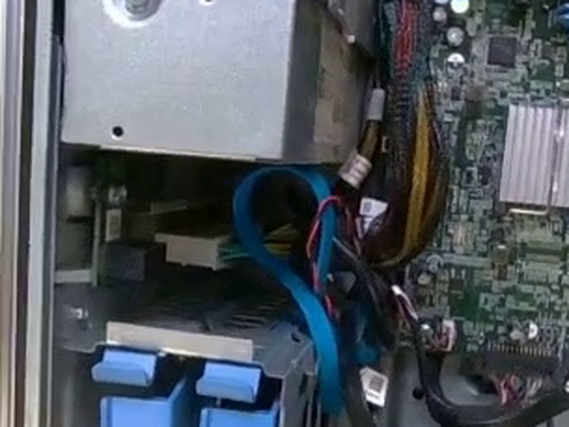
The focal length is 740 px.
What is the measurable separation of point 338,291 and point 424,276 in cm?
7.4

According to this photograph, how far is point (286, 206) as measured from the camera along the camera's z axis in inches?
11.00

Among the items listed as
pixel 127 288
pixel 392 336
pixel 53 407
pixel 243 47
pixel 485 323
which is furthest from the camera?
pixel 485 323

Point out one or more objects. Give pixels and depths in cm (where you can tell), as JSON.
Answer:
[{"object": "blue cable", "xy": [323, 336]}, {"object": "power-supply box", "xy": [211, 4], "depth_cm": 19.2}]

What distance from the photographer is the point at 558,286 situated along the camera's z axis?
31.5 cm

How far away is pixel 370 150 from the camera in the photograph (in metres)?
0.323

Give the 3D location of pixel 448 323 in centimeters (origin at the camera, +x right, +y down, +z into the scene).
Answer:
(7.3, 4.9, 32.2)

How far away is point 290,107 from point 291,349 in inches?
3.01

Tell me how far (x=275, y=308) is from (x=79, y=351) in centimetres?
6.9

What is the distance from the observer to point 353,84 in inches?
11.55

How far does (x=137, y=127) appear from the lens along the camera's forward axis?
19.9 cm

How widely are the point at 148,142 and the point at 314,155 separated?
0.057 metres

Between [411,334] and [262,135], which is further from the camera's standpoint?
[411,334]

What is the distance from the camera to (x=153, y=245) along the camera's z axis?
0.238 metres

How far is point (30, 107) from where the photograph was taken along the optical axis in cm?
20.2

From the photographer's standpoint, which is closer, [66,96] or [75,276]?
[66,96]

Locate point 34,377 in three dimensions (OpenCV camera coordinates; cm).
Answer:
(-7.0, 4.6, 20.7)

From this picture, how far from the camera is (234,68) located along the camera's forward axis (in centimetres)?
19.2
